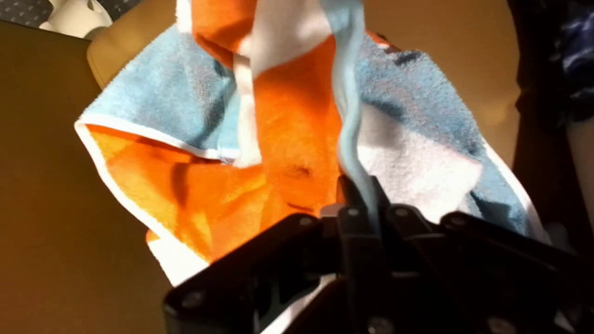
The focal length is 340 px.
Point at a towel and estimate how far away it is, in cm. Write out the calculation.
Location: (209, 129)
Opposite edges: (89, 152), (466, 108)
Size in the image = sqrt((466 - 89)^2 + (152 - 108)^2) = 380 px
Actual size ≈ 28.7 cm
Depth = focal length * actual size / size in the image = 340 * 28.7 / 380 = 25.7 cm
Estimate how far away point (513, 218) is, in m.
0.289
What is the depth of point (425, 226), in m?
0.121
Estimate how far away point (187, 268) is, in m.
0.257
